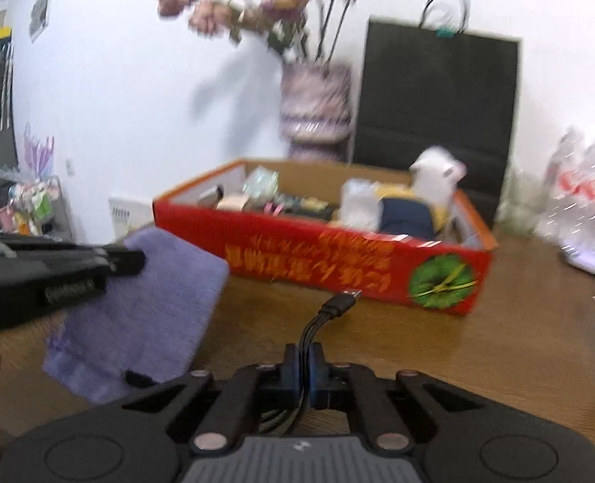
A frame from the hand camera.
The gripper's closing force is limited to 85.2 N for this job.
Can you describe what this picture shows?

A black gripper is in front of a brown wooden table with a purple cloth, a black cable, an open red box of small items, a vase of flowers, a black bag and some clear bottles.

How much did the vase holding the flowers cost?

The photo can't show what the vase cost.

Estimate the camera's range to pixel (x=479, y=414).

55 mm

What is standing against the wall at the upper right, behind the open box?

A black paper bag

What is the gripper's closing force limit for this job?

The closing force limit is 85.2 N.

Which is further off, pixel (x=454, y=170) or the point located at (x=511, y=331)?

Pixel (x=454, y=170)

Which sits in front relative to the camera, the red cardboard box located at (x=323, y=260) or pixel (x=281, y=213)?

The red cardboard box located at (x=323, y=260)

